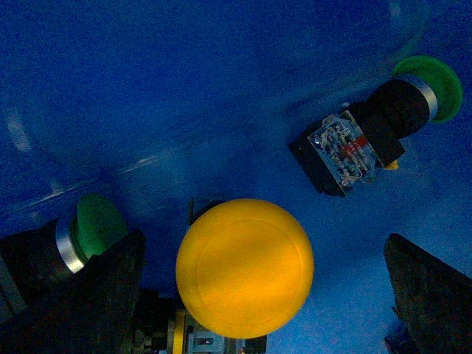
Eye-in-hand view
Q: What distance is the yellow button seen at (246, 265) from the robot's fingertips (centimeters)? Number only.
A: 2.3
